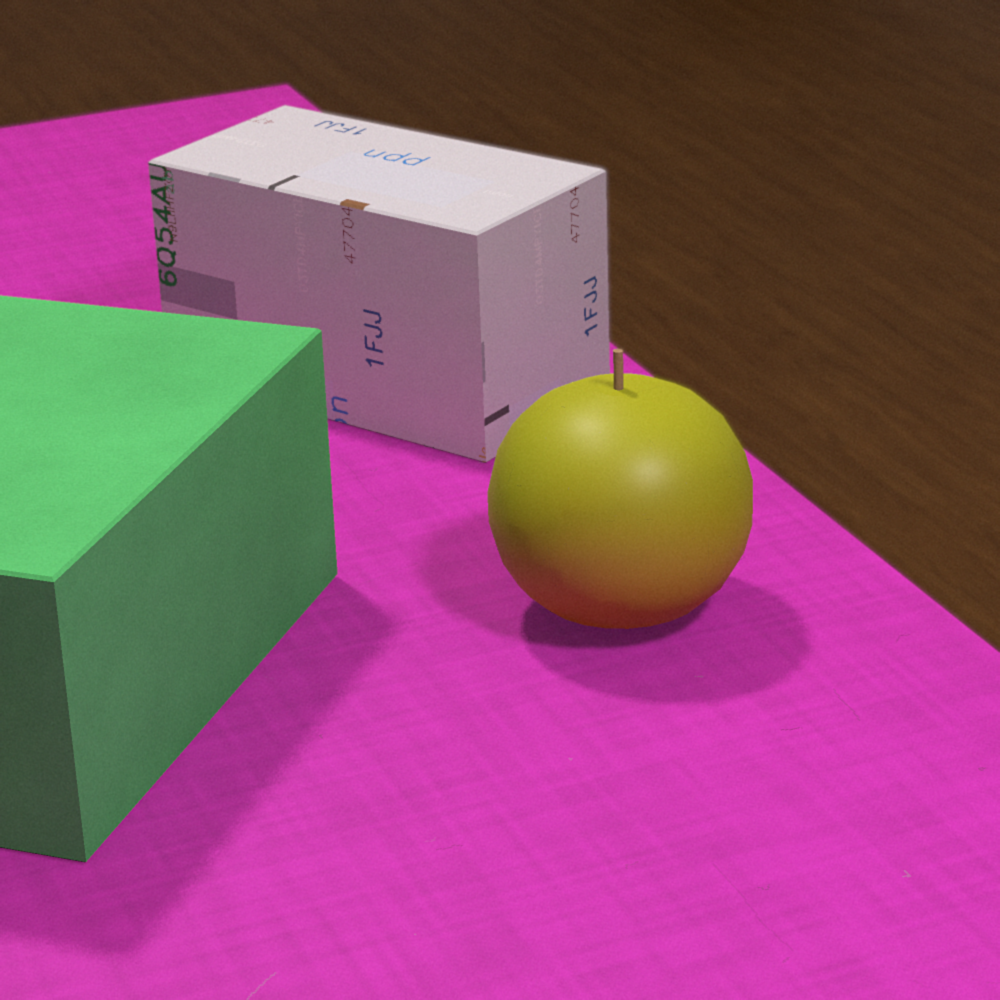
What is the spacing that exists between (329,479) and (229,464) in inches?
2.56

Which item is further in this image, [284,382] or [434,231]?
[434,231]

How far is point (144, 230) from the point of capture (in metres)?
0.994

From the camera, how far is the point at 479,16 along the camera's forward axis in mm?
3761

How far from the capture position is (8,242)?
38.88 inches

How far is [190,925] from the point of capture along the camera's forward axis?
0.597 metres

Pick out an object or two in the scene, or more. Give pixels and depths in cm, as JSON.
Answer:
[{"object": "box", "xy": [395, 266], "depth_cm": 79.6}]

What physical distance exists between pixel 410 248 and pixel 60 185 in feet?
0.955

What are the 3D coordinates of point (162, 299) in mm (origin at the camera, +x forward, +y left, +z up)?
(860, 104, 62)

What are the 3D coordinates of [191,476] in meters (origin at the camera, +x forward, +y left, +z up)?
(0.648, 0.072, 0.005)

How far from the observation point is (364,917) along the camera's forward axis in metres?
0.597

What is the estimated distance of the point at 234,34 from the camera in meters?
3.722

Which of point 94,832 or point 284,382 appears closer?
point 94,832

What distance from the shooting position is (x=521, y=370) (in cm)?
80.8

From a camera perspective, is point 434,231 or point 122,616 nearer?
point 122,616

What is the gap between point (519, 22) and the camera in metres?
3.728

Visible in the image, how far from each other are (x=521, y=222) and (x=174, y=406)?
158mm

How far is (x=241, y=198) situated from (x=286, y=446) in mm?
147
